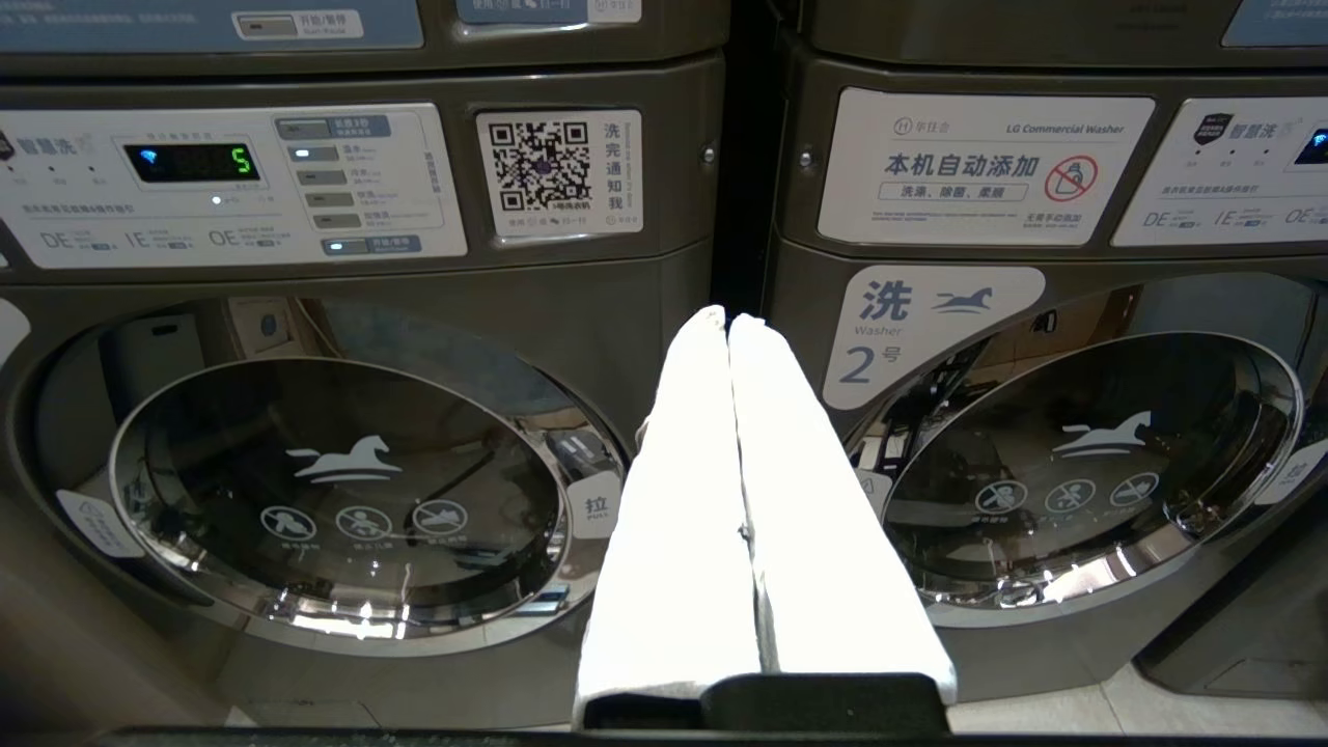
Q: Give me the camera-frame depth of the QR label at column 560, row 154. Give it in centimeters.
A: ~43.6 centimeters
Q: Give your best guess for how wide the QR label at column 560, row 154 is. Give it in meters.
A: ~0.100 meters
